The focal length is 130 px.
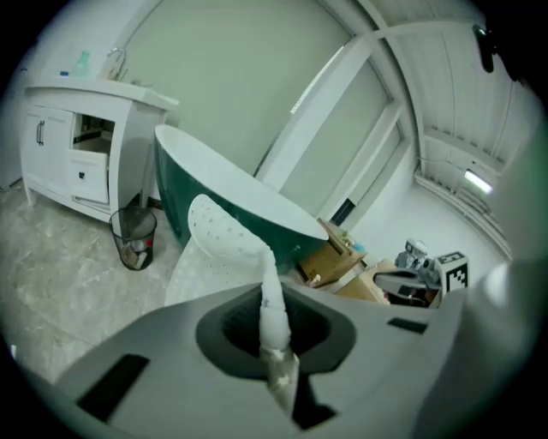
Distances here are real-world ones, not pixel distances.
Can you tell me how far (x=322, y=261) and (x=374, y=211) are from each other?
5.956 feet

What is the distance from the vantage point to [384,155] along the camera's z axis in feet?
5.181

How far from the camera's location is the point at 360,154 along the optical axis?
4.460 feet

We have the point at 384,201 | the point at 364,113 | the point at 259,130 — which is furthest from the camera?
the point at 384,201

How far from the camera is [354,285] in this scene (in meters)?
0.811

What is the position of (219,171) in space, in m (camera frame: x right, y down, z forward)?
(-0.363, -0.325, 0.824)

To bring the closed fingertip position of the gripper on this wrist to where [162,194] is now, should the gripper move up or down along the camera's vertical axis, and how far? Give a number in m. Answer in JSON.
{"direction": "up", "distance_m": 0.141}

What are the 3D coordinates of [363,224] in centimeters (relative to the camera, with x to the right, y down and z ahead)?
(169.6, 9.6, 211.2)

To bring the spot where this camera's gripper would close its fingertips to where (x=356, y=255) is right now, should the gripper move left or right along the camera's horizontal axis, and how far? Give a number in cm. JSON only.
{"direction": "right", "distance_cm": 71.7}

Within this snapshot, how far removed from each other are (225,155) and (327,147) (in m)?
1.034

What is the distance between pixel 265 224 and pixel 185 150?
0.607 m

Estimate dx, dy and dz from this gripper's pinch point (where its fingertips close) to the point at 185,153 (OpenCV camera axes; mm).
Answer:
(-478, -406, 468)

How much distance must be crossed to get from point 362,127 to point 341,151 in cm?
45.2

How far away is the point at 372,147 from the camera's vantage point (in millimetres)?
1242

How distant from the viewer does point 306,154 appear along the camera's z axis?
119.1cm

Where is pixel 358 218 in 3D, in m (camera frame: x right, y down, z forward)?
(1.495, -0.015, 2.004)

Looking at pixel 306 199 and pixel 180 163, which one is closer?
pixel 180 163

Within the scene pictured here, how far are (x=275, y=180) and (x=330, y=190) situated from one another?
89.4 centimetres

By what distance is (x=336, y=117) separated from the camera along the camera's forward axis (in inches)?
40.55

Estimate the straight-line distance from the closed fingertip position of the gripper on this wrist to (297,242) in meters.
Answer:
0.578

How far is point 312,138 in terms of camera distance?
3.236 feet

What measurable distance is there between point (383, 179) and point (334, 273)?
75.17 inches

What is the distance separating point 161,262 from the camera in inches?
23.16

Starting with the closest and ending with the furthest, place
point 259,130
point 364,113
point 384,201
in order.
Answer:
point 259,130, point 364,113, point 384,201

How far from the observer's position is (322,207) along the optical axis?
167.6cm

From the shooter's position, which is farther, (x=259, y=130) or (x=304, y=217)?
(x=304, y=217)
